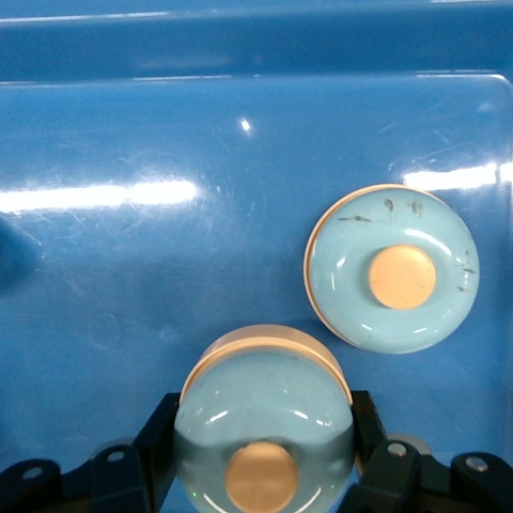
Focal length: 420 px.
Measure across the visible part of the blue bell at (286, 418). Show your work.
Real size ~ 5.4 cm
Edges: (175, 418), (352, 418)
Size in the image = 352 - 175 = 177 px
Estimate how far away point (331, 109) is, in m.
0.166
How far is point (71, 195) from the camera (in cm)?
18.0
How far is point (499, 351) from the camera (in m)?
0.164
